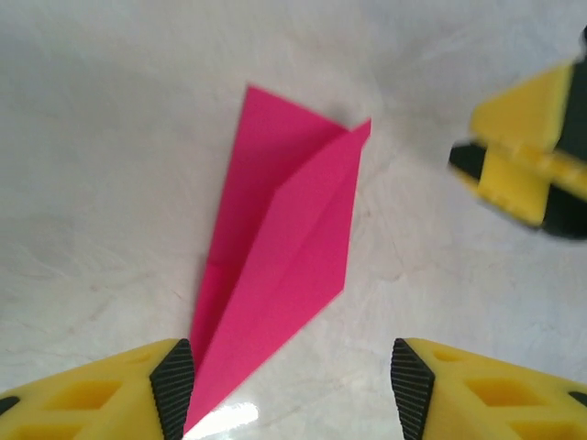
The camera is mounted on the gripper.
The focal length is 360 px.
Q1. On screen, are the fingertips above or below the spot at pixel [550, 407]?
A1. above

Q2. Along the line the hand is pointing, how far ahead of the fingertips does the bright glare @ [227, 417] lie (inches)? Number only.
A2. 2

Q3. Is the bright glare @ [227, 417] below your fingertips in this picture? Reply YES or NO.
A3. YES

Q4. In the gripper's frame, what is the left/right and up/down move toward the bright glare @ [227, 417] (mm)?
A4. left: 32 / down: 99

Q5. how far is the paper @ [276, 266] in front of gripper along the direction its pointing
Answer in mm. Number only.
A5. 104

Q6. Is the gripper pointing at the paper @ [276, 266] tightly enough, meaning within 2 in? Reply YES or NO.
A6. YES

